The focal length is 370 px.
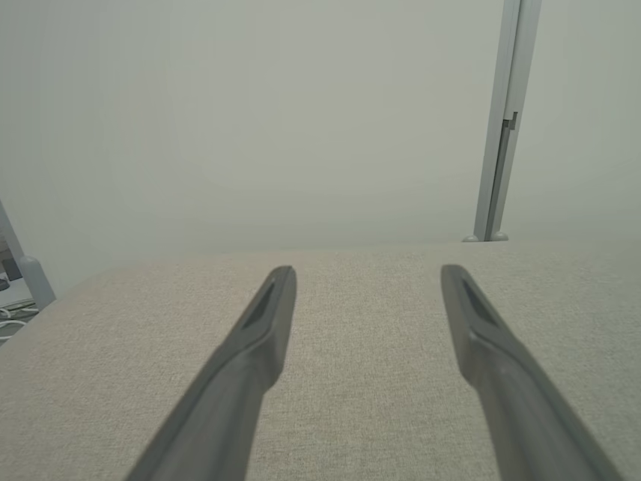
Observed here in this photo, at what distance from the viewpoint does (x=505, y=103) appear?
26.47 inches

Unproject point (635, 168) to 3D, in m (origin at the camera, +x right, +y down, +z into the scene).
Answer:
(0.690, -0.160, 0.703)

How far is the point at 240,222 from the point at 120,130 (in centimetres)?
26.6

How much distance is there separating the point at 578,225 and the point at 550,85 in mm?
327

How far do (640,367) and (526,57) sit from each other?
2.000 ft

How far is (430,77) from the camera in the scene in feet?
2.158

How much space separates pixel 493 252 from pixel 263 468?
360mm

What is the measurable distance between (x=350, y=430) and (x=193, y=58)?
656mm

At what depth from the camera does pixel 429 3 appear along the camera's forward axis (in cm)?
61.1

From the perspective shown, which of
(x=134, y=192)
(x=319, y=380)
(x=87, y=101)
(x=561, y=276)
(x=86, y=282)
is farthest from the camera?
(x=134, y=192)

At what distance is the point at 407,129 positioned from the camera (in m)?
0.696

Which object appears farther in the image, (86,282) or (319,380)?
(86,282)

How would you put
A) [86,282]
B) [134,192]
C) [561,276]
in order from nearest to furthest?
1. [561,276]
2. [86,282]
3. [134,192]

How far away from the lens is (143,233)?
0.800 m

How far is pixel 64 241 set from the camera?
0.815m

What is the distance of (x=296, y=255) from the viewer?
49.4 centimetres

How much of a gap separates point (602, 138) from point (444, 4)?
429mm

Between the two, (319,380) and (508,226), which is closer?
(319,380)

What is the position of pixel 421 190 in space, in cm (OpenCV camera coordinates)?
(21.0, -10.4, 74.3)

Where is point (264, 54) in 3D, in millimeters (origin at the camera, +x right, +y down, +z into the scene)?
(-94, -323, 659)

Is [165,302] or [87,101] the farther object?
[87,101]

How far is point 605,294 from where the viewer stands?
1.101 feet

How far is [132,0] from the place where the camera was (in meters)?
0.633
